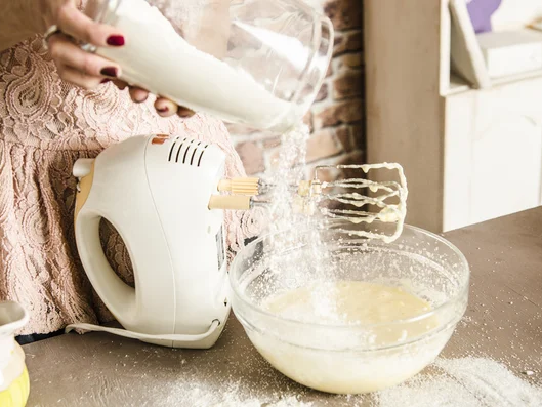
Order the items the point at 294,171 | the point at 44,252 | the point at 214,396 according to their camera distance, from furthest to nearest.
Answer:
1. the point at 294,171
2. the point at 44,252
3. the point at 214,396

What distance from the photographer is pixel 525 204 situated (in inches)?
77.3

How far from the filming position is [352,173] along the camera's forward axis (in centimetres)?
195

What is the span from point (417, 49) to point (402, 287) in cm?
91

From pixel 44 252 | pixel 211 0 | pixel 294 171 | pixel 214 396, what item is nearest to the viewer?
pixel 211 0

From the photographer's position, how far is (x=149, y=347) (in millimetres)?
994

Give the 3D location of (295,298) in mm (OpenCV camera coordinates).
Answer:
(37, 143, 981)

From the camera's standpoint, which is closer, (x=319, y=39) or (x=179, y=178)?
(x=319, y=39)

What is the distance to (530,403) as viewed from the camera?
31.4 inches

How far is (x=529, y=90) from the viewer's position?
182 cm

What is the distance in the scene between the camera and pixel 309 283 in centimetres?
102

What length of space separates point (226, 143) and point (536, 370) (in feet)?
2.10

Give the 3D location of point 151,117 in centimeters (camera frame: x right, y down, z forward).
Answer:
(-20, -14, 110)

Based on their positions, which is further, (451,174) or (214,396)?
(451,174)

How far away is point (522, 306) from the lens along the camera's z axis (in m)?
1.00

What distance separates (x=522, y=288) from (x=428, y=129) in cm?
80

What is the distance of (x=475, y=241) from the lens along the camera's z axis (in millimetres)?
1213

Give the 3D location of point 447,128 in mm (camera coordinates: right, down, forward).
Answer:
(464, -197, 1722)

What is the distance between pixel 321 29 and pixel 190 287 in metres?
0.41

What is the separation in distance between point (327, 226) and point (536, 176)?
1.15 metres

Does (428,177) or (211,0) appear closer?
(211,0)

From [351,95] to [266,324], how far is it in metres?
1.23

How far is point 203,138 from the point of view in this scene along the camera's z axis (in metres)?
1.15
